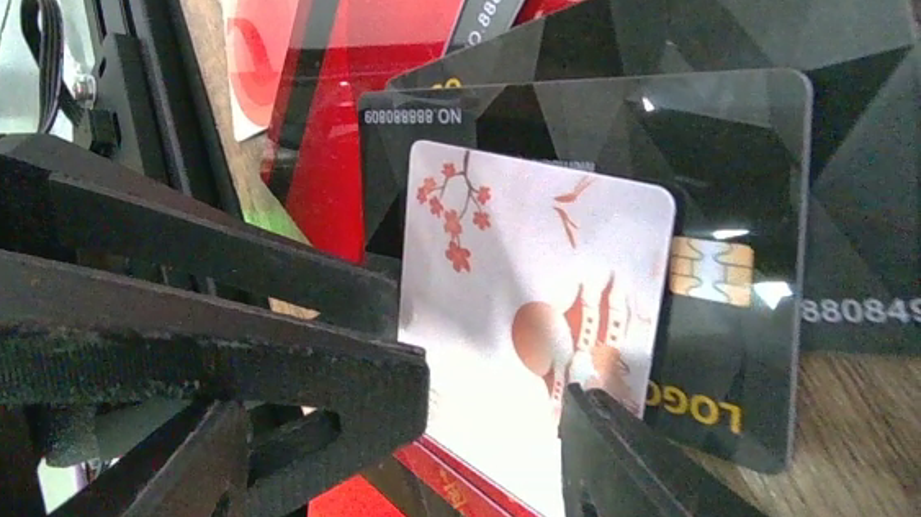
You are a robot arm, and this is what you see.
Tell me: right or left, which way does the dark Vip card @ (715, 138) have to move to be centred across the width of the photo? left
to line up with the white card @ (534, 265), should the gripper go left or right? right
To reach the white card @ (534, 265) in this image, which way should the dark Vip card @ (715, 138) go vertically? down
